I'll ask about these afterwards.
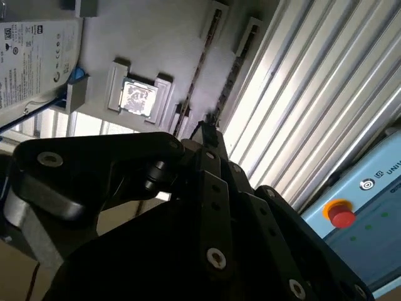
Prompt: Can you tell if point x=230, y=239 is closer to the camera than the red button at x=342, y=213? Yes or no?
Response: yes

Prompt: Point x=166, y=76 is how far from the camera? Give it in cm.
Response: 26.7

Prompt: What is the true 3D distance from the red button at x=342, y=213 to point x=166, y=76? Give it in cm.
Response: 26.8

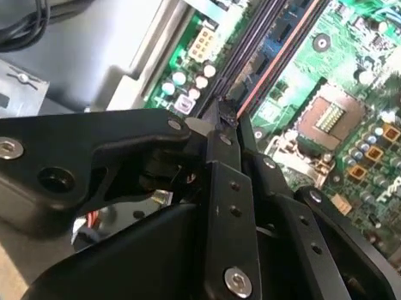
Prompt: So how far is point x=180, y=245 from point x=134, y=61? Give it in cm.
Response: 18.5

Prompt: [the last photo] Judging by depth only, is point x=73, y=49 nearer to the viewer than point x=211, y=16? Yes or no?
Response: no

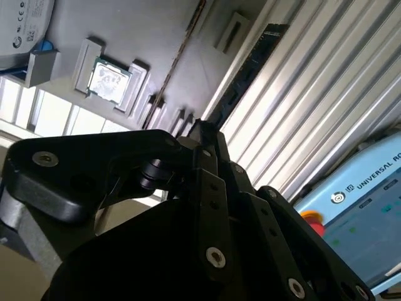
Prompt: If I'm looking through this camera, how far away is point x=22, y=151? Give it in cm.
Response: 7.0

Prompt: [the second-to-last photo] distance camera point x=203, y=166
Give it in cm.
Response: 10.9

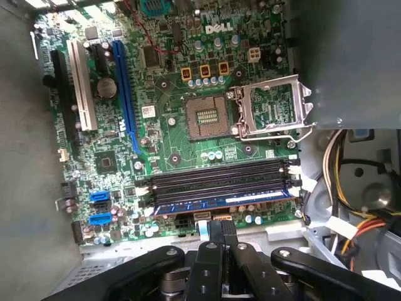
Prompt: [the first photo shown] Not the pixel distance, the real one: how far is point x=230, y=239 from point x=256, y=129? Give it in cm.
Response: 24.7

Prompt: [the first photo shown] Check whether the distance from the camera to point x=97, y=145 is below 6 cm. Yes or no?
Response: no

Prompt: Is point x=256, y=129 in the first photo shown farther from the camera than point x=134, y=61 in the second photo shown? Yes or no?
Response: yes

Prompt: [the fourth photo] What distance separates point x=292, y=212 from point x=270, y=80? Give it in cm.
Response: 13.7

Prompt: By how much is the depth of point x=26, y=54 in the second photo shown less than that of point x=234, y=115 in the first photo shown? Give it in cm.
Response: 6.2

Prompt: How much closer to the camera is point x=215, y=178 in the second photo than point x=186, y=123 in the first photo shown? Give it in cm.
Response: 19.5

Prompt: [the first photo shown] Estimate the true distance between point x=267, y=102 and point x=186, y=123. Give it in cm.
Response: 9.8

